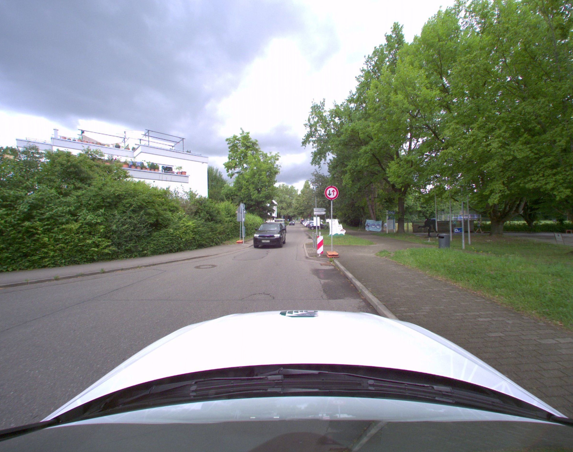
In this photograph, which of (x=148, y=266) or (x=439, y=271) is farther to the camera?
(x=148, y=266)

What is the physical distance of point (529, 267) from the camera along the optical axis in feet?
15.8

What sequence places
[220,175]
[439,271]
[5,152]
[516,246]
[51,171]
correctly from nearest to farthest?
1. [439,271]
2. [5,152]
3. [51,171]
4. [516,246]
5. [220,175]

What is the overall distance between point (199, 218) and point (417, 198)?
94.9ft

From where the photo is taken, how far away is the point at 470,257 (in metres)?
6.01

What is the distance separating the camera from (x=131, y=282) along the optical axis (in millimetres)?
6450

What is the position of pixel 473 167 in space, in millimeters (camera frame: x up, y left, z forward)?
(3288, -10605, 12783)

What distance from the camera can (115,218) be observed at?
32.0 feet

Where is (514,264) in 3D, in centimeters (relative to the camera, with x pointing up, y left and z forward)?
(-89, -533, 525)

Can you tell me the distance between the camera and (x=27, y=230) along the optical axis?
7747 mm

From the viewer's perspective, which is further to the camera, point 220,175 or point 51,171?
point 220,175

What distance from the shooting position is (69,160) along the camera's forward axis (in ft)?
30.1

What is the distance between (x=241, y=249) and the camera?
1434 centimetres

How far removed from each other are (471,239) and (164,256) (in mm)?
21964

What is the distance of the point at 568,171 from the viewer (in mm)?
10737

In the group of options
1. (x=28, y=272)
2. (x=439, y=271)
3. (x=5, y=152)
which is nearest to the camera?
(x=439, y=271)

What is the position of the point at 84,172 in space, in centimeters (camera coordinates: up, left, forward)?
(212, 804, 960)

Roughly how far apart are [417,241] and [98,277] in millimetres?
19670

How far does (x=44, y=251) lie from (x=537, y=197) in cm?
2106

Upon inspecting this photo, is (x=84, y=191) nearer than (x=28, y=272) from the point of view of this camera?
No

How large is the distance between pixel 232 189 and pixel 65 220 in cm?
2620

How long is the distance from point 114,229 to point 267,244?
7.77 m

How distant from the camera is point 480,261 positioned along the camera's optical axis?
5.59 meters
